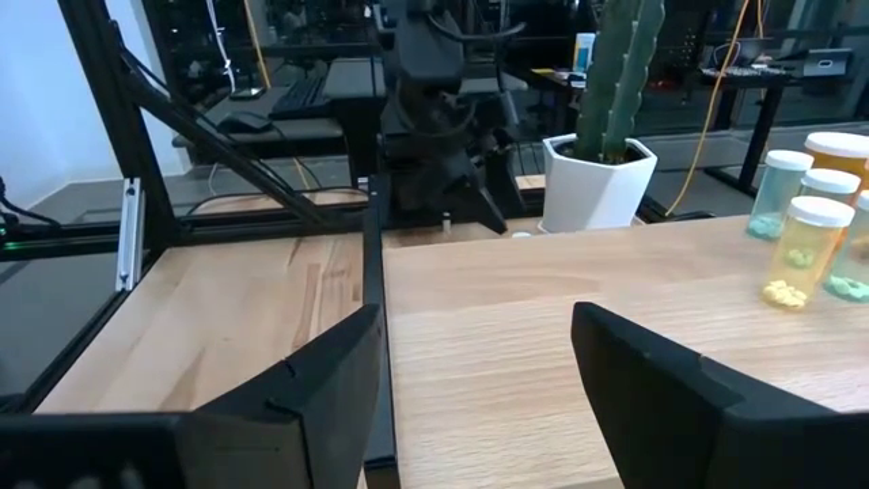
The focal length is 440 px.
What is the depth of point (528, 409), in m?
0.19
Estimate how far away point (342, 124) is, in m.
1.00
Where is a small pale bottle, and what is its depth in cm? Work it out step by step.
Position in the image: (819, 216)
Edges: (788, 308), (825, 199)
Size in the image = √((825 − 788)² + (308 − 199)²) = 115 px
Actual size ≈ 6.4 cm
Depth = focal length × actual size / size in the image = 440 × 6.4 / 115 = 24.5 cm
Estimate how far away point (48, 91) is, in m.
2.80
